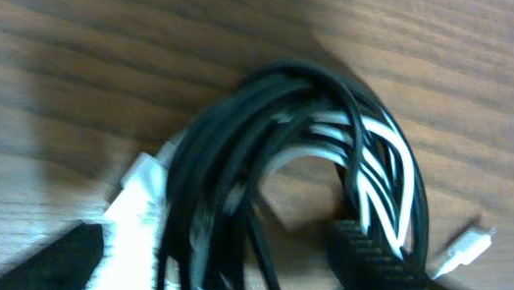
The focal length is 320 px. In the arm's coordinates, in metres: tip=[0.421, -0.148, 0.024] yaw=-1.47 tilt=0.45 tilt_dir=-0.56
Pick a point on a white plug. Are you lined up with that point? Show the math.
White plug: at (473, 243)
Where the gripper would land: (214, 239)
Error right in the image ≈ 0.151 m
Error up in the image ≈ -0.034 m
Image right, in the arm's axes = (cos(yaw), sin(yaw)) = (cos(-1.47), sin(-1.47)) = (0.101, -0.995)
Image up, in the arm's axes = (-sin(yaw), cos(yaw)) = (0.995, 0.101)
Move = error right × image right + error up × image up = 0.151 × (0.101, -0.995) + (-0.034) × (0.995, 0.101) = (-0.019, -0.154) m
Target = tip + move = (0.421, -0.148) + (-0.019, -0.154) = (0.402, -0.302) m
Distance to move = √((-0.019)² + (-0.154)²) = 0.155 m
Lined up (within 0.02 m)? 0.155 ≥ 0.02, so no
